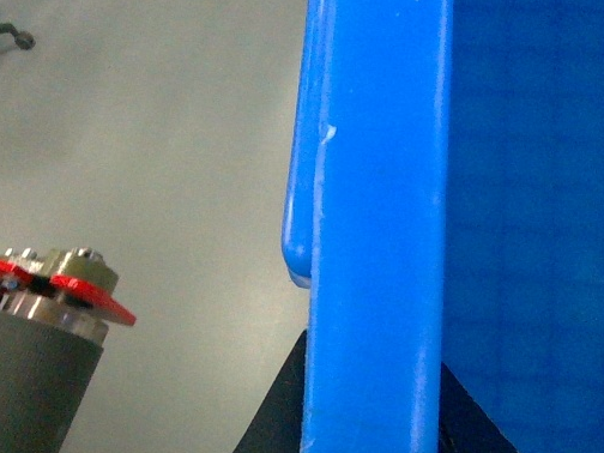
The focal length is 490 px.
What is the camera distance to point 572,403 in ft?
0.63

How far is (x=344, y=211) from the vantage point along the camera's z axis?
0.206ft

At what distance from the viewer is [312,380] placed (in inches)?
2.35

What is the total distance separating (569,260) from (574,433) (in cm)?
7.0

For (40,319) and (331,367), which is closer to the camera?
(331,367)

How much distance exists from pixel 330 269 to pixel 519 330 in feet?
0.54

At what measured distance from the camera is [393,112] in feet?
0.21

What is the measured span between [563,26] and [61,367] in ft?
1.37

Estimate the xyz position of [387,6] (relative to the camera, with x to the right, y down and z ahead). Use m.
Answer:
(0.012, -0.030, 0.066)

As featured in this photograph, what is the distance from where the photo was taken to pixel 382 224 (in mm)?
62

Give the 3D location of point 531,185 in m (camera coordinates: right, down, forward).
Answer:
(0.099, -0.018, 0.206)

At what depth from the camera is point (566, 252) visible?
0.20 meters

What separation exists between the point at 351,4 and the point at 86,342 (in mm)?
431

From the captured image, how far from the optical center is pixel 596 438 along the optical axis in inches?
7.34

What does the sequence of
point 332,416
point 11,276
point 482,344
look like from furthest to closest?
point 11,276 > point 482,344 > point 332,416

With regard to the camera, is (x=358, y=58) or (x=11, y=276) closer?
(x=358, y=58)

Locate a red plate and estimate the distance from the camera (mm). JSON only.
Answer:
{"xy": [25, 277], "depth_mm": 396}

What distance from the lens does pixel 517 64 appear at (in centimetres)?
21.6
